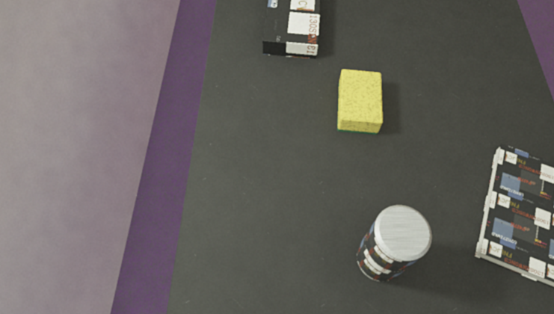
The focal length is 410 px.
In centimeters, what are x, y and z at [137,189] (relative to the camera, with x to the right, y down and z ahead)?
(-45.7, 10.7, 136.2)

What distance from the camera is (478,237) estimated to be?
23.08 inches

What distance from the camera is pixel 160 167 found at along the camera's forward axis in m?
1.40

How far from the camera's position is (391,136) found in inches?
26.26

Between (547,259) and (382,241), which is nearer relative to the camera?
(382,241)

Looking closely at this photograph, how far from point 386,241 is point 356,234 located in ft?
0.43

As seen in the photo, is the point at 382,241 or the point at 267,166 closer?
the point at 382,241

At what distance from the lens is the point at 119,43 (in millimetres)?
1154

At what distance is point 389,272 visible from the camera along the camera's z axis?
19.89 inches

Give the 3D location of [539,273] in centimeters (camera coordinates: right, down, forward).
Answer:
(35.7, 15.8, 54.5)

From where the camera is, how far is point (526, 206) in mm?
591

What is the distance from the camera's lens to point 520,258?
555mm

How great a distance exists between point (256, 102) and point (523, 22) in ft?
1.88

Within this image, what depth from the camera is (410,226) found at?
1.531 feet

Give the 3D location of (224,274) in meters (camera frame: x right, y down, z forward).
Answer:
(-0.071, 0.160, 0.559)

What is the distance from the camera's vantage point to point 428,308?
541mm

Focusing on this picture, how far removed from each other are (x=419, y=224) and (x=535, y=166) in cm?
29.2

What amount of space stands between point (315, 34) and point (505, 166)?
384 mm

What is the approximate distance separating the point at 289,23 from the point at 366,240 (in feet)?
1.39

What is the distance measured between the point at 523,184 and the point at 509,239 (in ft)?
0.32
